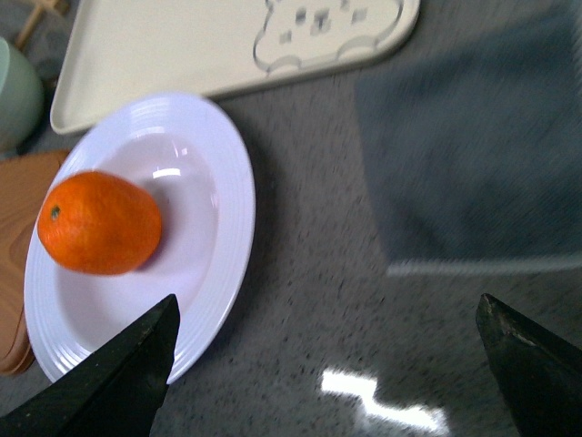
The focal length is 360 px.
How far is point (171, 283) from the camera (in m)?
0.252
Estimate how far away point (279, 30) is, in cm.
27.0
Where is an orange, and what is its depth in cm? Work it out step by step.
Position in the image: (100, 222)
Opposite edges: (84, 272), (116, 177)
Apparent span = √((116 - 84)² + (272 - 177)²) = 100 px
Actual span ≈ 6.6 cm
Depth = focal length · actual span / apparent span = 360 · 6.6 / 100 = 23.8 cm
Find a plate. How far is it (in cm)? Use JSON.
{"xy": [175, 145], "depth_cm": 27.2}
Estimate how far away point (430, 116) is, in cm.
19.1
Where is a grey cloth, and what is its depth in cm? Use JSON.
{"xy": [471, 132], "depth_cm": 18.0}
